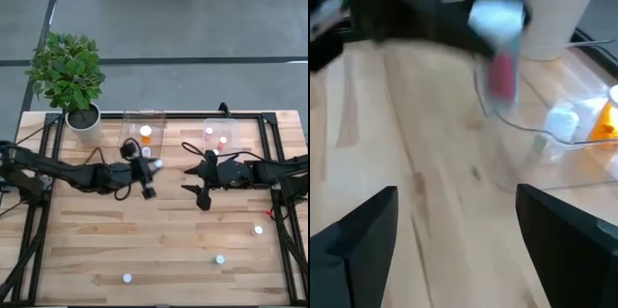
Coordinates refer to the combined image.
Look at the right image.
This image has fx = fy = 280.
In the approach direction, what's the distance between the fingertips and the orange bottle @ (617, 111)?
Approximately 209 mm.

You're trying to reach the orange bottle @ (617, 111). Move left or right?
Right.

